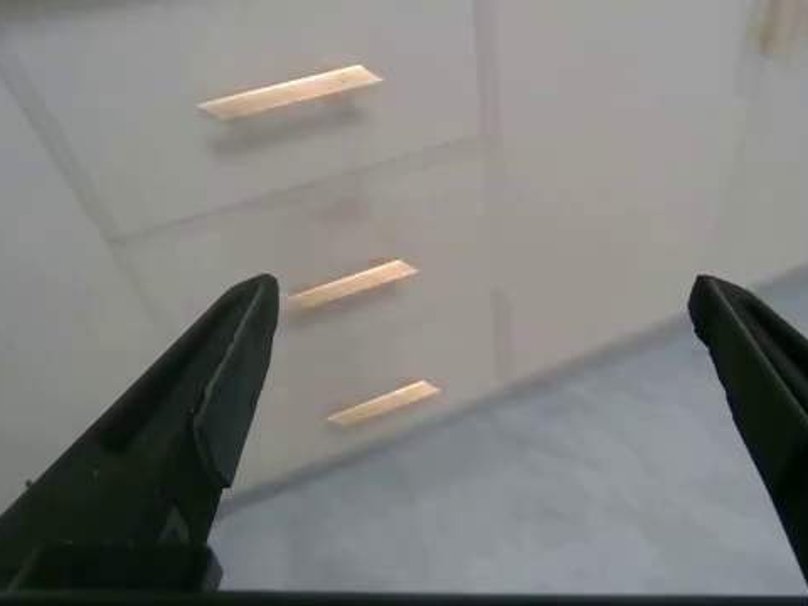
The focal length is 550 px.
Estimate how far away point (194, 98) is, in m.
0.505
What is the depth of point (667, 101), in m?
0.748
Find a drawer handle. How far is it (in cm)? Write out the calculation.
Position in the image: (312, 86)
Edges: (211, 112), (371, 72)
Apparent size = sqrt((371 - 211)**2 + (112 - 72)**2) = 165 px
Physical size ~ 15.8 cm
Depth = focal length * physical size / apparent size = 550 * 15.8 / 165 = 52.7 cm
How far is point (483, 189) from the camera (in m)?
0.713
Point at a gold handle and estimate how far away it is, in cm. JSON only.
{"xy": [394, 270], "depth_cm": 71.9}
